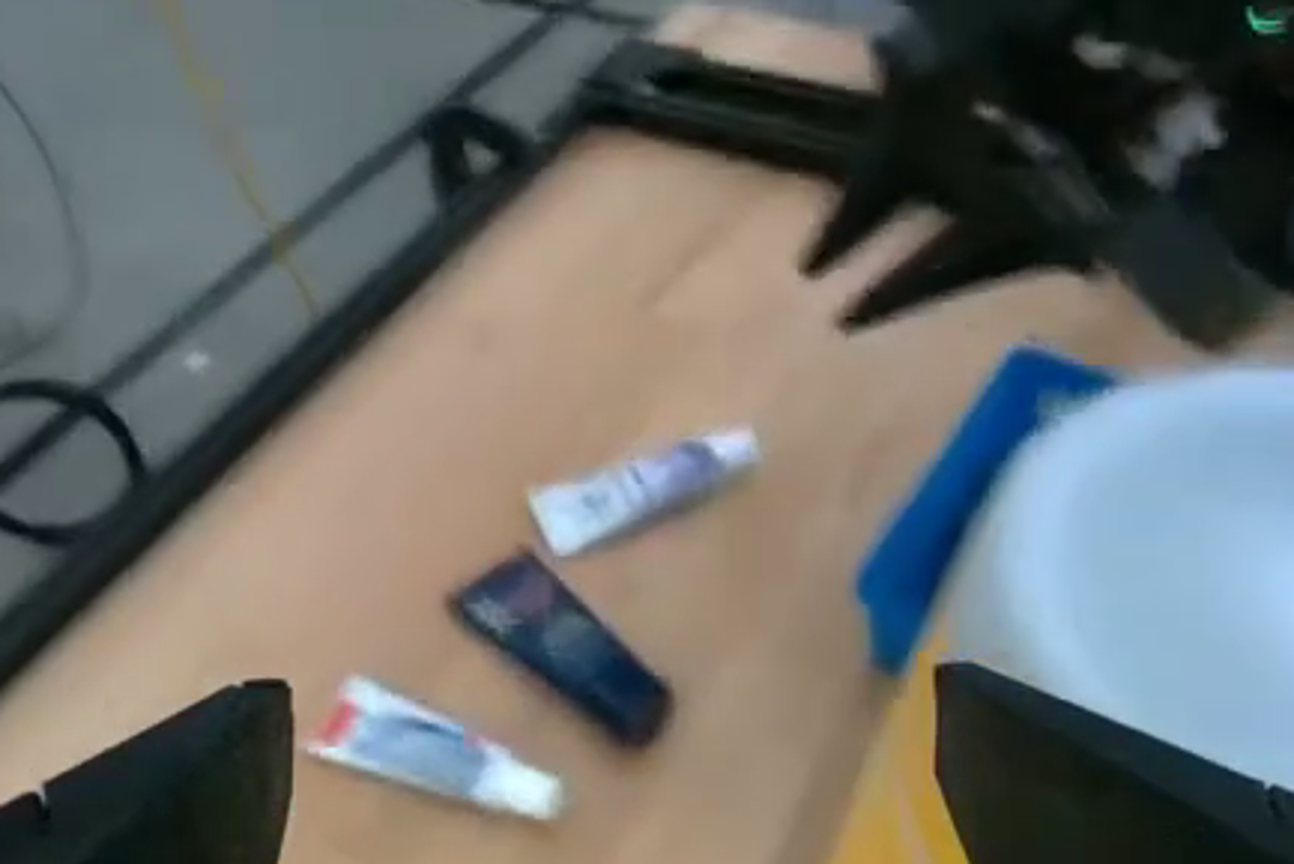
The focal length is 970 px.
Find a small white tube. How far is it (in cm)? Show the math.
Position in the image: (387, 739)
Edge pixels: (430, 792), (454, 721)
Span in pixels = √((454 - 430)² + (792 - 721)²) = 75 px
Real span ≈ 2.7 cm
Depth = focal length · real span / span in pixels = 970 · 2.7 / 75 = 34.9 cm
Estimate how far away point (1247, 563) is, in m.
0.146
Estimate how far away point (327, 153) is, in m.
2.253
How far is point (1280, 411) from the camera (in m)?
0.162
